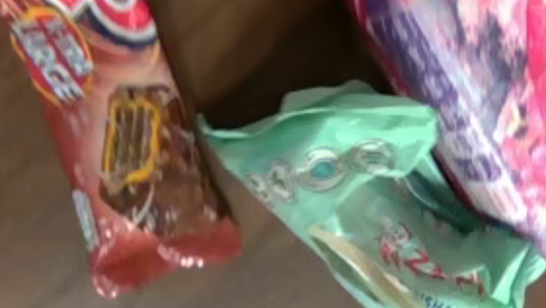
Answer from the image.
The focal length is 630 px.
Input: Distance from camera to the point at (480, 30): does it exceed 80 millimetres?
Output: yes
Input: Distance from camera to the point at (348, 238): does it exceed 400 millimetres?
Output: no
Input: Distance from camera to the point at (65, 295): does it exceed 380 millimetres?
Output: no
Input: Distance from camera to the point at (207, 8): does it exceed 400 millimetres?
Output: no
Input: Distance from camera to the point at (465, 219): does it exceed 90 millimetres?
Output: yes
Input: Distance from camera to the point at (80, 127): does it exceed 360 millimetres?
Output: no
